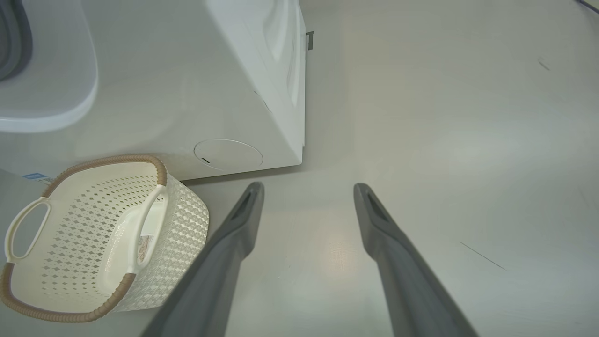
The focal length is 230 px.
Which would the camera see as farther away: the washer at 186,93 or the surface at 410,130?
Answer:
It would be the surface at 410,130.
